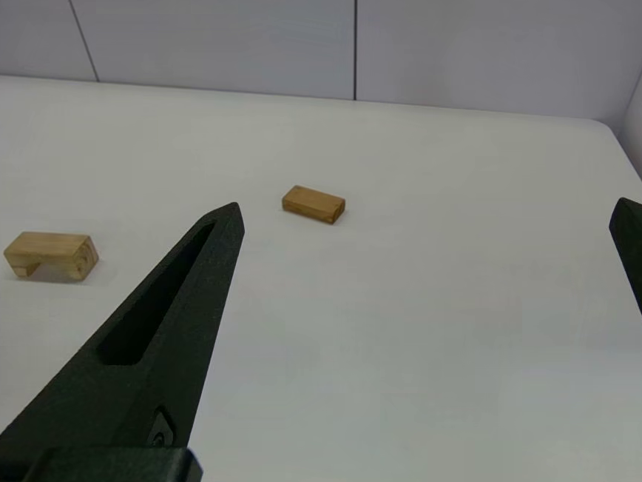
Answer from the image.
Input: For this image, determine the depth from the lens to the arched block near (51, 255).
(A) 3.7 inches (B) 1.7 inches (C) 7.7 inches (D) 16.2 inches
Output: (D) 16.2 inches
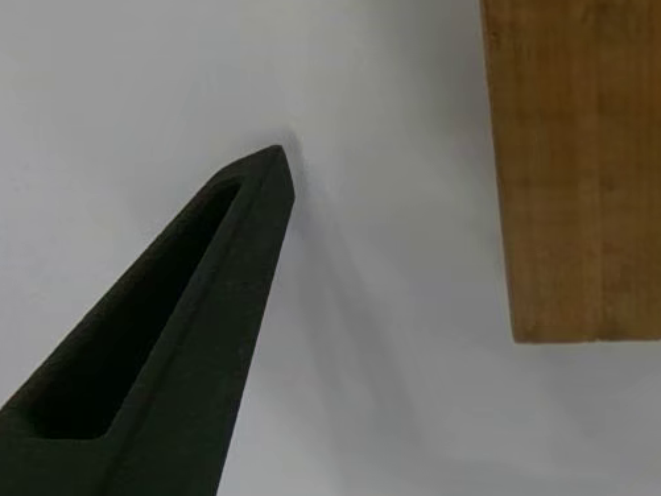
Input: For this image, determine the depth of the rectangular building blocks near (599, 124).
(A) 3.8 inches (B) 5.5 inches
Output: (B) 5.5 inches
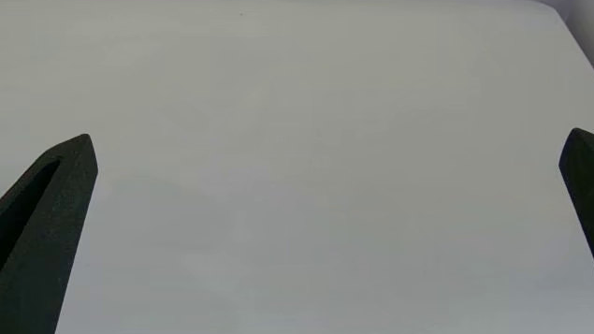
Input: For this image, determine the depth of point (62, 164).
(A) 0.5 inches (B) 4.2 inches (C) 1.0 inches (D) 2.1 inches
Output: (B) 4.2 inches
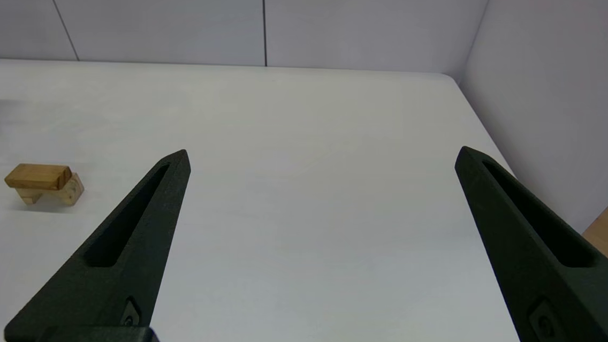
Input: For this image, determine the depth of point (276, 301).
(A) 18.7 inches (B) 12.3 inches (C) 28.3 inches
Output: (B) 12.3 inches
